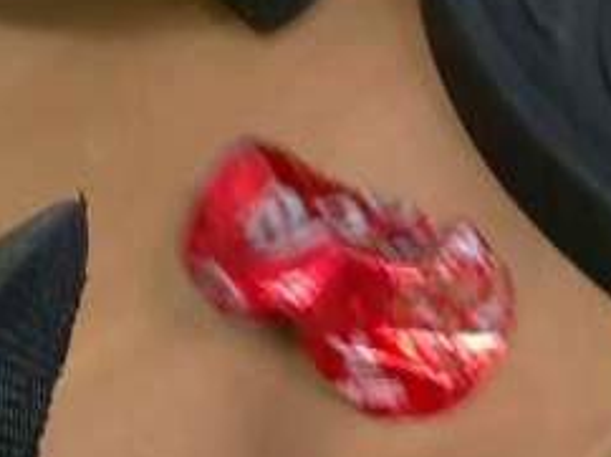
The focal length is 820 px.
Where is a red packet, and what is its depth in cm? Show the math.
Pixel: (352, 286)
Opposite edges: (187, 225), (503, 352)
Apparent span = √((503 - 187)² + (352 - 225)²) = 341 px
Actual span ≈ 11.7 cm
Depth = focal length · actual span / apparent span = 820 · 11.7 / 341 = 28.1 cm
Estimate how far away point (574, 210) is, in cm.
30.4
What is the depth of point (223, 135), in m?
0.360
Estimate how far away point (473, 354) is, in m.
0.286
